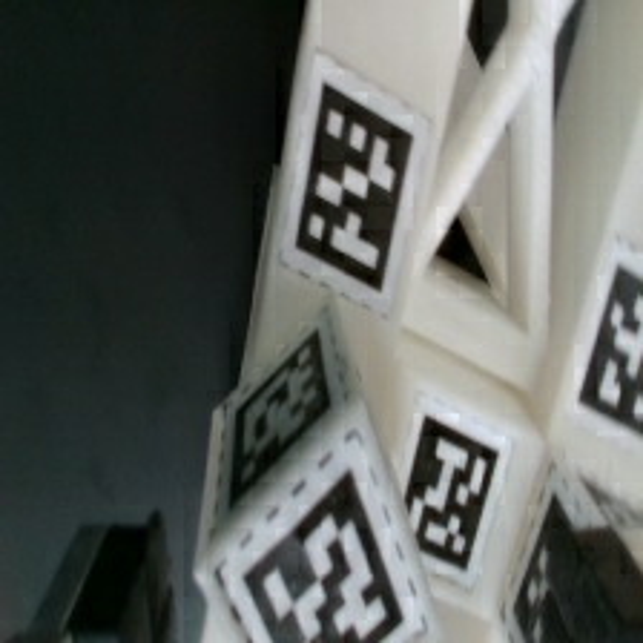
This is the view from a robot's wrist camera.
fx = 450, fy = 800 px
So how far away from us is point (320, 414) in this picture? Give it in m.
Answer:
0.066 m
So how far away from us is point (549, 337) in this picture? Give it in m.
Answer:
0.106 m
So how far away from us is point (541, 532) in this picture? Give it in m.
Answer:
0.104 m
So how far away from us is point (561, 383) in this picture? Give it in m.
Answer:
0.102 m
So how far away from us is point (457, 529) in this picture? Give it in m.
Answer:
0.107 m
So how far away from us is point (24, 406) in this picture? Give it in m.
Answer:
0.202 m
